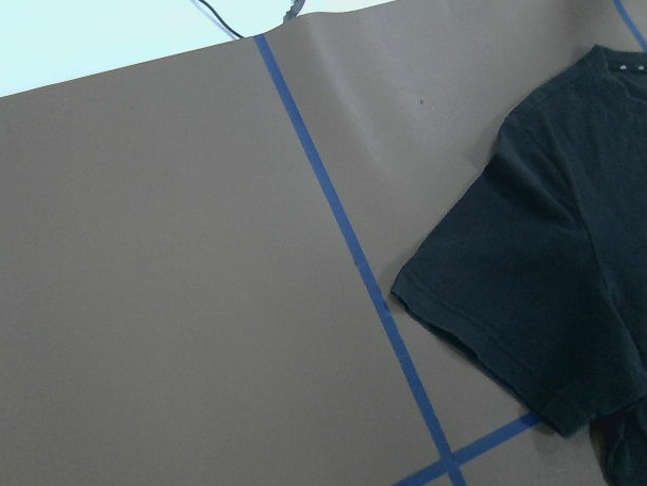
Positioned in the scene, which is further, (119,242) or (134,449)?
(119,242)

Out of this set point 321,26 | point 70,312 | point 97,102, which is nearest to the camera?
point 70,312

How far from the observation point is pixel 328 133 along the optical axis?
45.0 centimetres

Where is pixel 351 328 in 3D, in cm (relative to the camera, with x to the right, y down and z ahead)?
(2.2, 6.7, 38.7)

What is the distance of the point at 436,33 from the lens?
0.522 metres

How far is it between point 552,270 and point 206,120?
12.98 inches

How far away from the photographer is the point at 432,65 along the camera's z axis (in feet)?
1.655

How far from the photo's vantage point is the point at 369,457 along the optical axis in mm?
355

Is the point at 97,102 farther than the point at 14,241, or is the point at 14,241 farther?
the point at 97,102

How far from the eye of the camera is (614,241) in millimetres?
458

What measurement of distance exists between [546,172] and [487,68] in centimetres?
12.9

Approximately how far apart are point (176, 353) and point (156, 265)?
6.9 centimetres

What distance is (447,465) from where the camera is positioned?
362 millimetres

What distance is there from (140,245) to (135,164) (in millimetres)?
71

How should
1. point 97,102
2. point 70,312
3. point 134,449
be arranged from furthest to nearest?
point 97,102
point 70,312
point 134,449

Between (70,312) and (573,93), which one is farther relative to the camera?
(573,93)

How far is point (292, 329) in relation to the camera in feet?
1.241

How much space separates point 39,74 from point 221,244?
0.274m

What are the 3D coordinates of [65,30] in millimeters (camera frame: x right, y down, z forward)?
(-272, -224, 519)

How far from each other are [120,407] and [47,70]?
34.7cm

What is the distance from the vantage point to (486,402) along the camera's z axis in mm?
387

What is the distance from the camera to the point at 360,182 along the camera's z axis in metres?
0.438

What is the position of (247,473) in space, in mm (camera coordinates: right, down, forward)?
(-52, 156, 335)
